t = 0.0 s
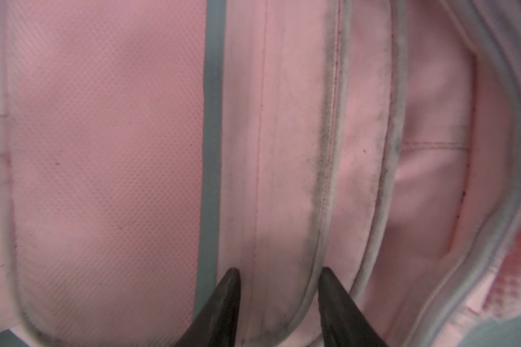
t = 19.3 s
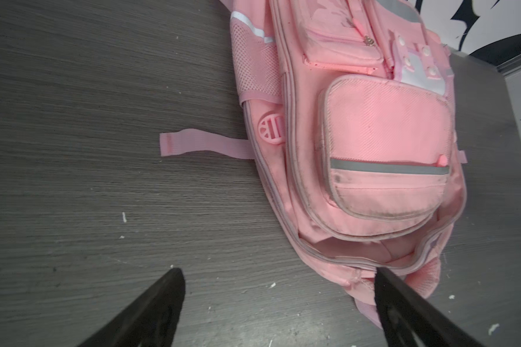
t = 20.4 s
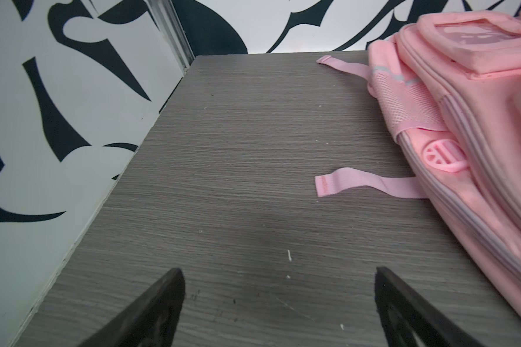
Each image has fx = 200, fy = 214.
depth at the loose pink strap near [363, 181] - 8.3 inches
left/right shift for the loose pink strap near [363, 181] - right: 3.8 inches
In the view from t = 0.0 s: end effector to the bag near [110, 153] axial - 0.8 inches
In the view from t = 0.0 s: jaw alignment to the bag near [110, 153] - left: 2.8 inches, then up: 2.2 inches
